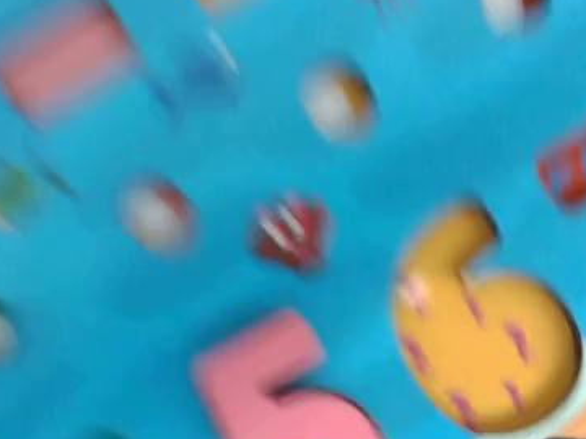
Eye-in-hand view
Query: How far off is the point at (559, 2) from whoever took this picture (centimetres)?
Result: 18.3 centimeters
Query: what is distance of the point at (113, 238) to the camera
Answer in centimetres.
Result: 17.5 centimeters
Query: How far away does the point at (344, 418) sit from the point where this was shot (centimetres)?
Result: 16.7 centimeters
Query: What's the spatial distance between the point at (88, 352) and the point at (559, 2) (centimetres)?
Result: 10.4 centimeters
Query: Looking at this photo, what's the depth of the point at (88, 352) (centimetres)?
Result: 17.3 centimeters
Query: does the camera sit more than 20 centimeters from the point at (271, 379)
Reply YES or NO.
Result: NO
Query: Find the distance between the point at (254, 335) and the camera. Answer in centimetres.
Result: 16.8 centimeters
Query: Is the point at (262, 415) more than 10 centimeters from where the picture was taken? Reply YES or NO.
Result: YES
